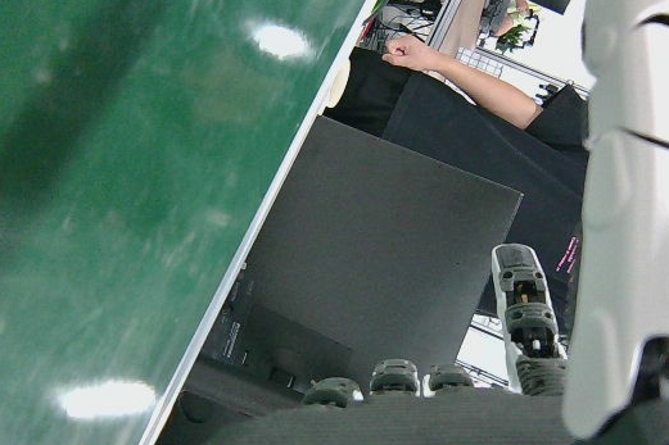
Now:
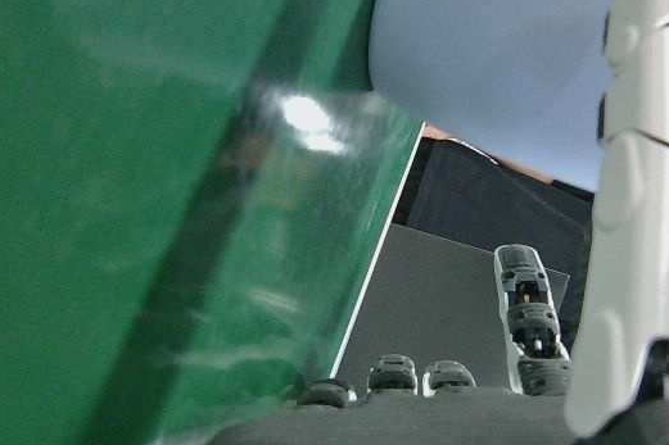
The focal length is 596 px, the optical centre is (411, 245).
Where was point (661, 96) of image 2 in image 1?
moved
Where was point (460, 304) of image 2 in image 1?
[413, 212]
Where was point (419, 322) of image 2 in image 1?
[370, 227]
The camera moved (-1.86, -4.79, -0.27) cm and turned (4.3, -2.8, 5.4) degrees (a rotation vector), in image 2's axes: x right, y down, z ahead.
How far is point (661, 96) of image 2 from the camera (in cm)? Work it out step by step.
Match in image 1: it moved, so can't triangulate
Depth ≈ 7.9 cm
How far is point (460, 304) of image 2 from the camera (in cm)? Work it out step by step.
Match in image 1: (413, 212)
Lens distortion: small
Corrected for the turn = (413, 212) rotated by (-4.3, 2.8, -5.4) degrees = (441, 255)
Disparity in y = 255 - 304 = -49 px
Pixels from centre = 255 - 245 = 10 px
Depth = (focal length × move down - pixels from centre × move ahead) / disparity = (596 × (-4.79) - 10 × (-0.27)) / (-49) = (-2854.84 - (-2.7)) / (-49) = -2852.14 / (-49) = 58.2 cm
